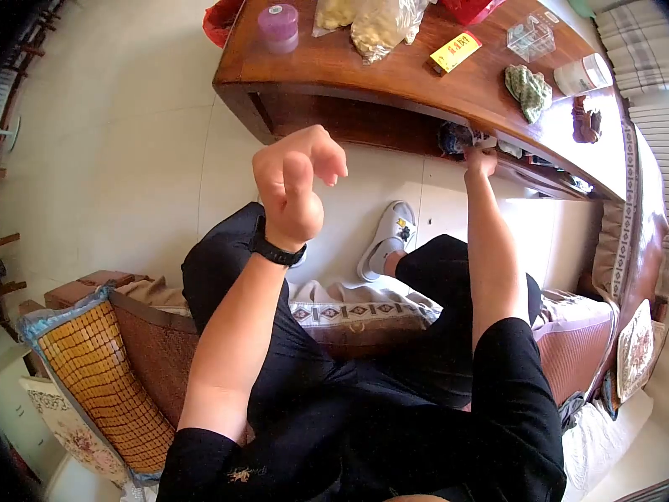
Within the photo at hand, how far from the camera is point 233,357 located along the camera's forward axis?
27.8cm

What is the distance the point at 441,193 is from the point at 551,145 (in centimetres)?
47.2

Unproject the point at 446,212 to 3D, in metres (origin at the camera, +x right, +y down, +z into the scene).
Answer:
(0.405, -0.141, 0.863)

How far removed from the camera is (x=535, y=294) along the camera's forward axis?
1.315 feet

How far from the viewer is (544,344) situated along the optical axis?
0.599 meters

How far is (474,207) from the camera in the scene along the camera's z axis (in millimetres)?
441

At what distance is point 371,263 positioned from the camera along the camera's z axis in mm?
838

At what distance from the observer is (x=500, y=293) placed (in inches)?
11.81

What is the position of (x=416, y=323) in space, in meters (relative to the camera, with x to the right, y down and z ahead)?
(0.204, 0.182, 0.607)

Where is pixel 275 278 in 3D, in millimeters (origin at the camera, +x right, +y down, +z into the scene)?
(-62, 29, 264)

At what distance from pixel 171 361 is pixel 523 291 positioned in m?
0.694

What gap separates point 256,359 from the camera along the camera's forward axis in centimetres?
30.5

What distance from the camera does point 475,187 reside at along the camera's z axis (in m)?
0.455

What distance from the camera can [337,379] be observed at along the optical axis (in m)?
0.451

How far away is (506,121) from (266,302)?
21.55 inches

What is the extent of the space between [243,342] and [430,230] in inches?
30.83
